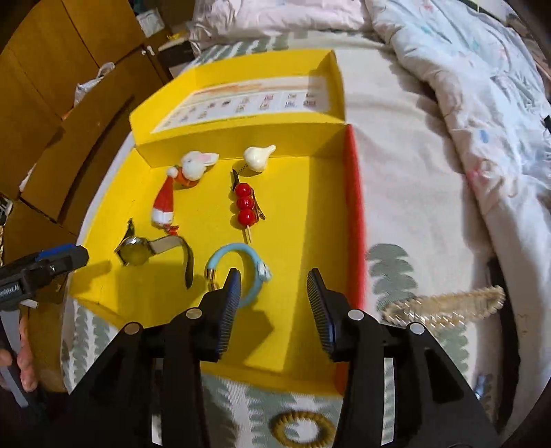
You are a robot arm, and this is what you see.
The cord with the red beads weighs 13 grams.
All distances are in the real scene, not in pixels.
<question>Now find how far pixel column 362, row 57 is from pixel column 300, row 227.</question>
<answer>50.0 centimeters</answer>
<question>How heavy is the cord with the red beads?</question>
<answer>The cord with the red beads weighs 13 grams.</answer>
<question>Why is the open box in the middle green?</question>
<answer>The open box is actually yellow, not green.</answer>
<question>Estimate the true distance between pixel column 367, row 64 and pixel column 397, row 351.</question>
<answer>54.6 centimeters</answer>
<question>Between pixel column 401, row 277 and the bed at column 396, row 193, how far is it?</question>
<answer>9.9 centimeters</answer>
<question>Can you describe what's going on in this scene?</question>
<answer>A black gripper reaches over an open box holding a handful of small trinkets, including a curved blue piece and some red beads. The box rests on a pale cloth with a leafy print, with a floral blanket to the right and cardboard at the upper left. Another dark device, with someone's fingers near it, shows at the left edge.</answer>
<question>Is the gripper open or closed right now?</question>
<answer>It's open.</answer>
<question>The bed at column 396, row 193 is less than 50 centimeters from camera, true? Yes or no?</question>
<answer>Yes</answer>
